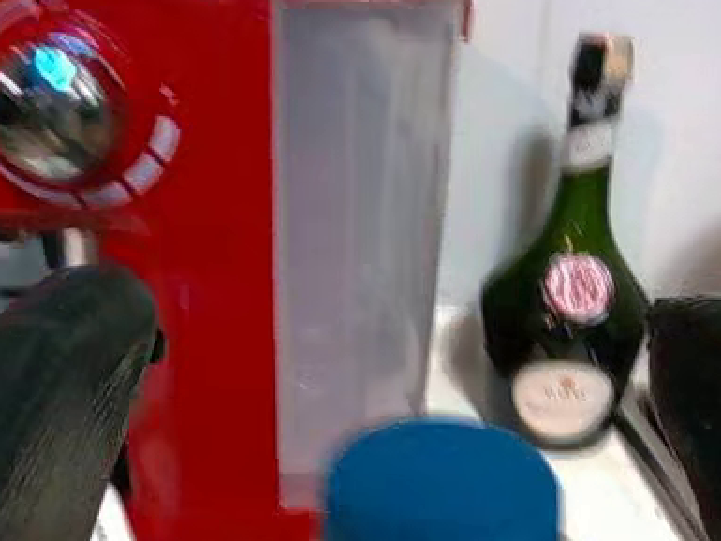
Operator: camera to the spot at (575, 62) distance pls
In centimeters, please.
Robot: About 40.6 centimeters from the camera.
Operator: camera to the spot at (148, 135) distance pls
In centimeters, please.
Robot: About 25.8 centimeters from the camera.
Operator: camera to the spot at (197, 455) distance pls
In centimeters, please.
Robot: About 31.0 centimeters from the camera.
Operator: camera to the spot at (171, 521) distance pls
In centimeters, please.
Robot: About 32.1 centimeters from the camera.
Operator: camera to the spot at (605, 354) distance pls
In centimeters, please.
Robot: About 42.0 centimeters from the camera.
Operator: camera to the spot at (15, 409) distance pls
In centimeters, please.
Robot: About 6.4 centimeters from the camera.
